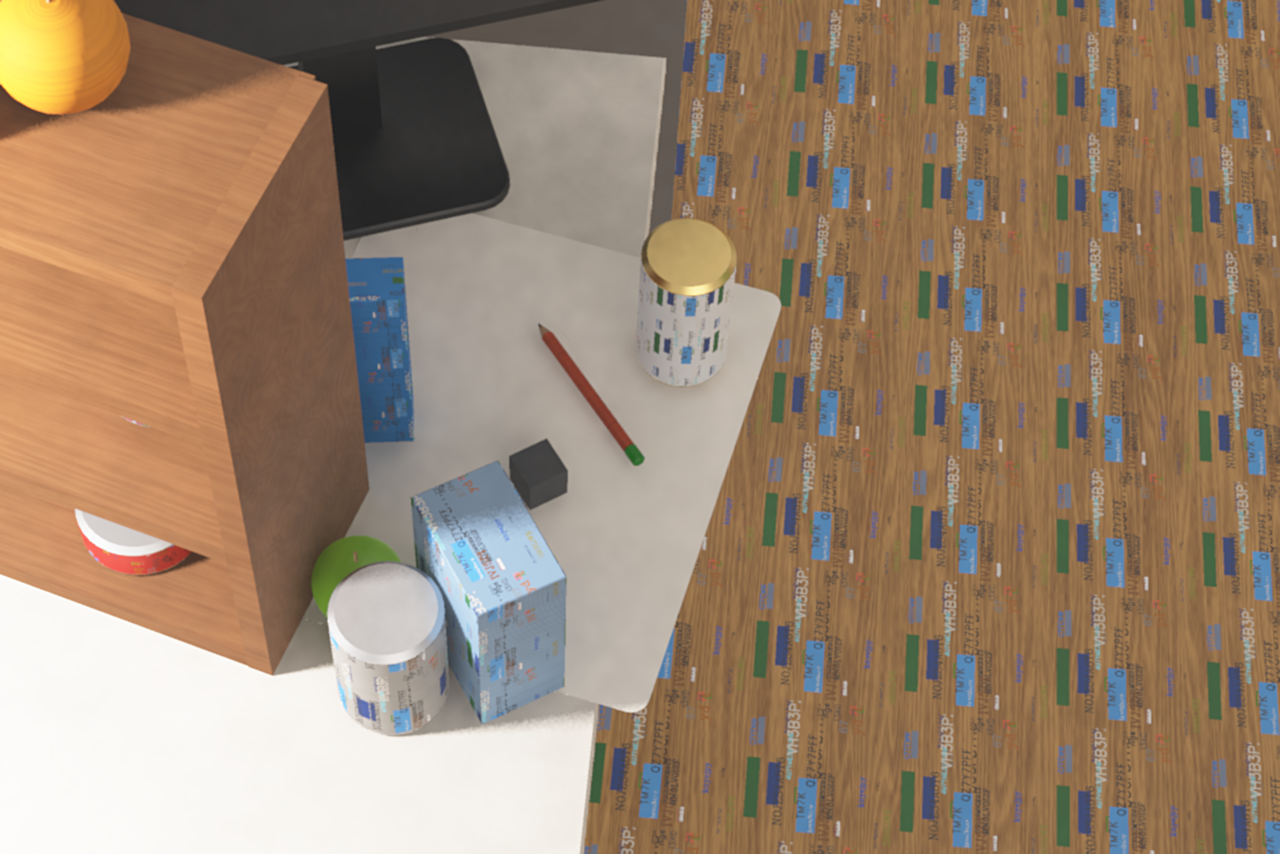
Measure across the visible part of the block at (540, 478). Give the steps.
Real span ≈ 3.9 cm
Edge pixels: (526, 448), (550, 499)
Span in the image = √((550 − 526)² + (499 − 448)²) = 56 px
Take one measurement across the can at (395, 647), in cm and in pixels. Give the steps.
Real span ≈ 7.2 cm
Edge pixels: (332, 651), (446, 644)
Span in the image = √((446 − 332)² + (651 − 644)²) = 114 px
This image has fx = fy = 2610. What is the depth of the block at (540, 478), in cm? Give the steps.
Depth = focal length × real span ÷ span in the image = 2610 × 3.9 ÷ 56 = 181.8 cm
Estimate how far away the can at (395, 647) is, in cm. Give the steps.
Depth = focal length × real span ÷ span in the image = 2610 × 7.2 ÷ 114 = 164.8 cm
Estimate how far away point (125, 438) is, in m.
1.66
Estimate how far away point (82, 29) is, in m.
1.39
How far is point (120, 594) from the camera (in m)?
1.76
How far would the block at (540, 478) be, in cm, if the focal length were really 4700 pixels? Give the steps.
Depth = focal length × real span ÷ span in the image = 4700 × 3.9 ÷ 56 = 327.3 cm
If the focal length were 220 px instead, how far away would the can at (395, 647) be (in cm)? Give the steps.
Depth = focal length × real span ÷ span in the image = 220 × 7.2 ÷ 114 = 13.9 cm
